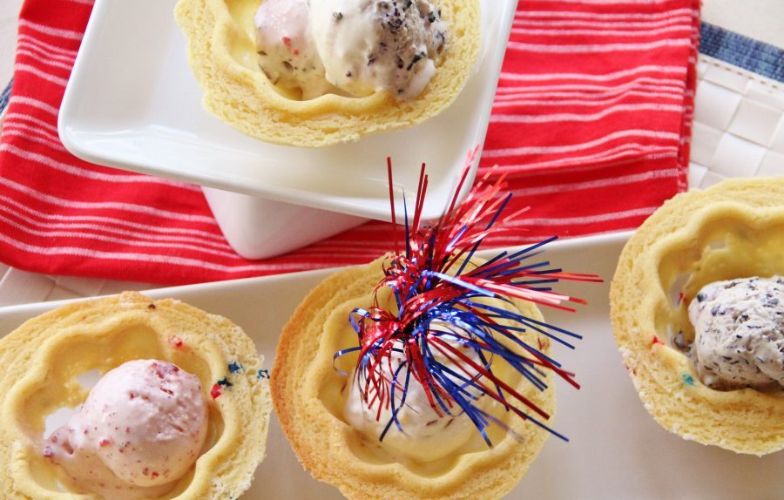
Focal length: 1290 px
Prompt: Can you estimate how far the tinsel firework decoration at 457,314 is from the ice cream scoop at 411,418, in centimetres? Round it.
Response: 4

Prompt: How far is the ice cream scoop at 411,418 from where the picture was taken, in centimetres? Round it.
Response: 40

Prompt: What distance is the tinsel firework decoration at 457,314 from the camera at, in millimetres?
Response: 381

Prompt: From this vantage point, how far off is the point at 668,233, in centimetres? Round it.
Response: 44

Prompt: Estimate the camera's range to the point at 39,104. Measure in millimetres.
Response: 493

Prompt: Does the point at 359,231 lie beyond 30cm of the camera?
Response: yes

